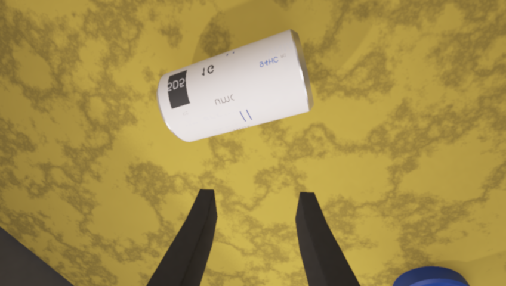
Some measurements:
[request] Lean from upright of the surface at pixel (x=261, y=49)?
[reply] 38°
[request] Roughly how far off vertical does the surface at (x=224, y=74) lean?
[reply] 58°
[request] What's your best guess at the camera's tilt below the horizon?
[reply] 64°
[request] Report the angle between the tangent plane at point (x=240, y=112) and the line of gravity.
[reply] 67°
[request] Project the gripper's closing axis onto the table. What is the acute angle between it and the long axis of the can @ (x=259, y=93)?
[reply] 19°
